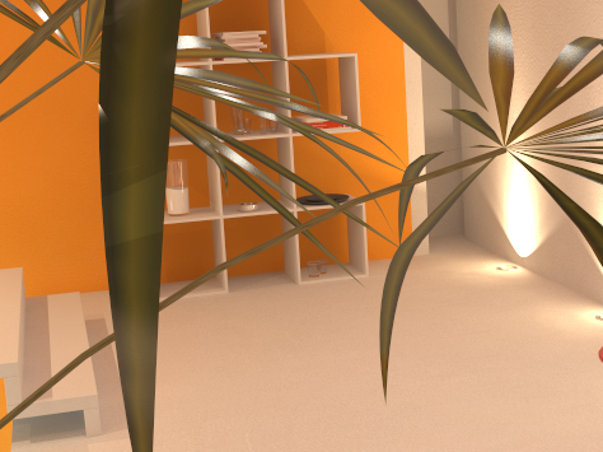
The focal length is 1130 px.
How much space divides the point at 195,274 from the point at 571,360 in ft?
8.34

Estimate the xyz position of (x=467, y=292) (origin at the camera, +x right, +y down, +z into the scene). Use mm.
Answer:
(841, 335, 5682)

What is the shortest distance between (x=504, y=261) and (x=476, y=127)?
17.2 feet

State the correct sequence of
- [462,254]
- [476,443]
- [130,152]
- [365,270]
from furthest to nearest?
1. [462,254]
2. [365,270]
3. [476,443]
4. [130,152]

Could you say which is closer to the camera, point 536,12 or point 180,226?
point 536,12

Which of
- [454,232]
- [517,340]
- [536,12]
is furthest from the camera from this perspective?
[454,232]

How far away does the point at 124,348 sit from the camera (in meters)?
0.27

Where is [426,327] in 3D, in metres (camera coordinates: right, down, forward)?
(0.57, 0.46, 5.08)

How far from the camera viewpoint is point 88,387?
407 centimetres

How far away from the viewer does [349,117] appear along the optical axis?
6.18 meters

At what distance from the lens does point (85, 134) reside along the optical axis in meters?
6.10

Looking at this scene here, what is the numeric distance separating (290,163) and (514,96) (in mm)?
1269

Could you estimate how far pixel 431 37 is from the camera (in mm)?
814

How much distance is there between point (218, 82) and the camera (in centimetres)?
187

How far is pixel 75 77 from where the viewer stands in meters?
6.04

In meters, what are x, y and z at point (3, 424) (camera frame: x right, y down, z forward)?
(-0.24, 0.16, 0.95)

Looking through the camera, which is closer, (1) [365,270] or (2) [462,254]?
(1) [365,270]

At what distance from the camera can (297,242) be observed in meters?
6.04

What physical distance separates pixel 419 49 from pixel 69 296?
486 centimetres

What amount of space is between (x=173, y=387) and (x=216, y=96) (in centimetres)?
291

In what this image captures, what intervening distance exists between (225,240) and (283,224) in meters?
0.33

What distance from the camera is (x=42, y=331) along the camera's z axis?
4880mm

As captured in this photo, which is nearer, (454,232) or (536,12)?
(536,12)
